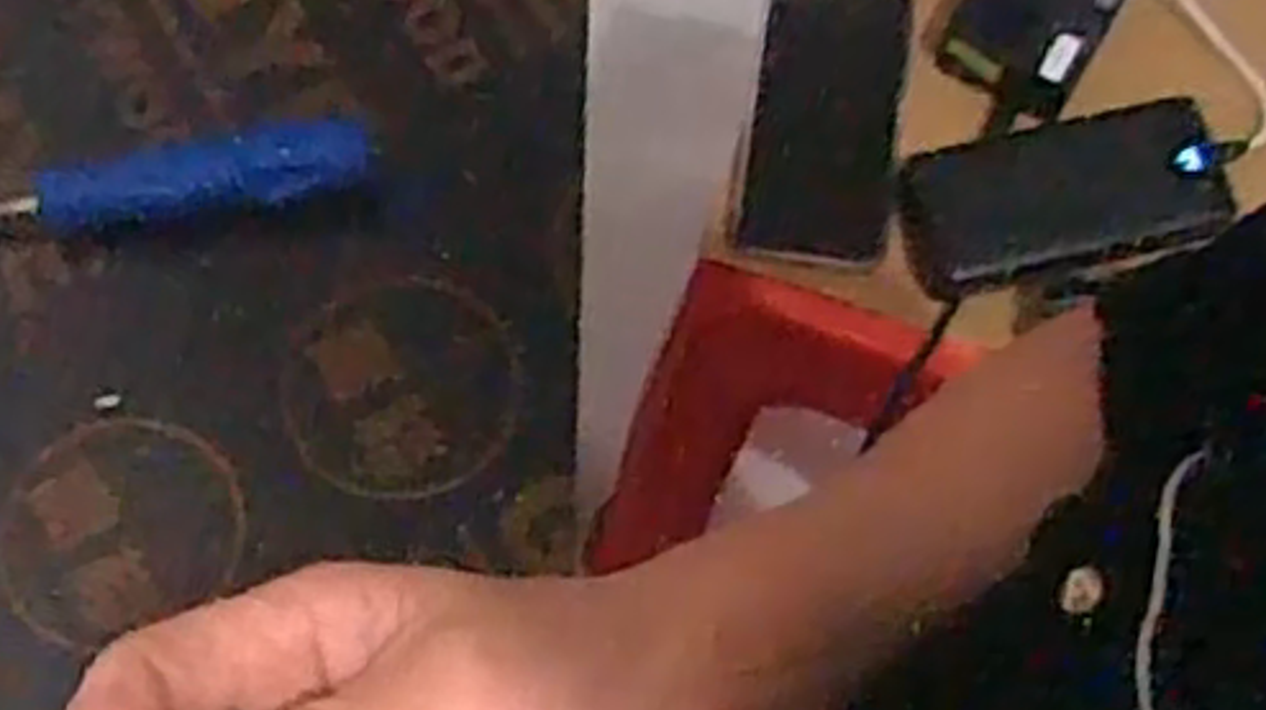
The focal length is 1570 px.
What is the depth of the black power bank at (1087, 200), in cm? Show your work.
Edges: (901, 241), (1226, 166)
Physical size ~ 16.7 cm
Size in pixels = sqrt((1226 - 901)**2 + (241 - 166)**2) = 334 px
Distance = focal length * physical size / size in pixels = 1570 * 16.7 / 334 = 78.5 cm
